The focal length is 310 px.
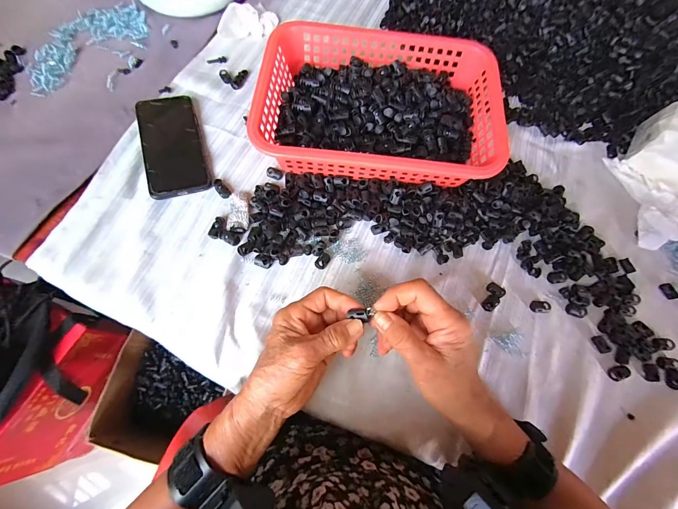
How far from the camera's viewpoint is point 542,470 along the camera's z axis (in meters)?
0.254

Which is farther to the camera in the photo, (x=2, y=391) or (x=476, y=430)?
(x=2, y=391)

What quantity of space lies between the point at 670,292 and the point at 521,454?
1.044 ft

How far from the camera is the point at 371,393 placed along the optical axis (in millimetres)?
332

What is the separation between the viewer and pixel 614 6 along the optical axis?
0.443 m

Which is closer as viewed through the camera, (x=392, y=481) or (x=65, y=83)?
(x=392, y=481)

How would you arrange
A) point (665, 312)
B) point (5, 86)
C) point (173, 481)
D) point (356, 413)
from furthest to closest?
1. point (5, 86)
2. point (665, 312)
3. point (356, 413)
4. point (173, 481)

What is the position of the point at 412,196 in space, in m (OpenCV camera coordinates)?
(0.095, -0.074, 0.397)

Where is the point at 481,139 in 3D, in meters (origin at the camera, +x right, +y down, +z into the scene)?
(0.179, -0.145, 0.391)

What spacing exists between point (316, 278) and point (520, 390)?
25.9 cm

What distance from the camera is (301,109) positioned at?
0.391 m

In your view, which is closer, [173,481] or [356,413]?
[173,481]

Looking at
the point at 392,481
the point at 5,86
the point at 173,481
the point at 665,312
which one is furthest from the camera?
the point at 5,86

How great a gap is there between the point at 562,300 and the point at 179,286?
457 millimetres

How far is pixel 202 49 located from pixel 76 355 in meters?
0.559

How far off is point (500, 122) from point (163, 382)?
79.5 centimetres

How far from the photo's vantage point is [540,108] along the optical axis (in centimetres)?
46.6

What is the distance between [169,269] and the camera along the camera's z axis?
1.210 ft

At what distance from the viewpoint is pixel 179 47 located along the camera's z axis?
0.489 m

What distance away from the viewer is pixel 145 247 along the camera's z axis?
0.375 m

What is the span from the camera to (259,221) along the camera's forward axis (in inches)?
15.28

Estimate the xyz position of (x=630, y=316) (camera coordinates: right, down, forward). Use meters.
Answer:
(0.350, 0.075, 0.371)

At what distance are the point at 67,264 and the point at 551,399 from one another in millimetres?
565
